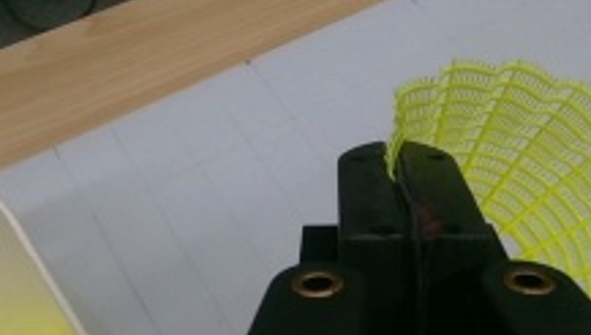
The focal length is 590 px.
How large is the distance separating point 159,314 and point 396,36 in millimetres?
224

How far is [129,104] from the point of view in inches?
14.92

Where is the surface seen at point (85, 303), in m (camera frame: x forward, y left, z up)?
(0.294, 0.101, -0.067)

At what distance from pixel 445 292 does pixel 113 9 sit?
384 mm

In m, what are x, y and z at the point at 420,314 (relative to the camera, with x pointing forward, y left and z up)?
(0.085, -0.019, -0.022)

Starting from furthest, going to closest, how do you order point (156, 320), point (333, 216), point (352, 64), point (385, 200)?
point (352, 64) > point (333, 216) > point (156, 320) > point (385, 200)

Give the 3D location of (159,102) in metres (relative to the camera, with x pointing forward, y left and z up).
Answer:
(0.358, 0.077, 0.037)

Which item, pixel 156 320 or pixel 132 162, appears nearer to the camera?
pixel 156 320

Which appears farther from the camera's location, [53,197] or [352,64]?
[352,64]

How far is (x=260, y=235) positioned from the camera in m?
0.313

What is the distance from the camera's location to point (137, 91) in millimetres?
384

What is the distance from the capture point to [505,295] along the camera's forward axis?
7.2 centimetres

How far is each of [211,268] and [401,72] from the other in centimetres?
16.9

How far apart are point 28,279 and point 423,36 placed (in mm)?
278

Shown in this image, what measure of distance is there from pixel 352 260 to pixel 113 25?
36.4 cm

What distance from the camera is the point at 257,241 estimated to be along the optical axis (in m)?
0.311

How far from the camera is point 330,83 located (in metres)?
0.365

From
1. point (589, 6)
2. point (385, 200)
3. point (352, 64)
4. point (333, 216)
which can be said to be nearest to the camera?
point (385, 200)

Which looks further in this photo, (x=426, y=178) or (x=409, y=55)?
(x=409, y=55)

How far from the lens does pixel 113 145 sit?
1.123 feet

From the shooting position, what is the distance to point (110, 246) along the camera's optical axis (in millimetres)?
310

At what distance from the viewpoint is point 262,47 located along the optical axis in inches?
15.85

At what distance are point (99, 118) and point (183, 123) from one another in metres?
0.059
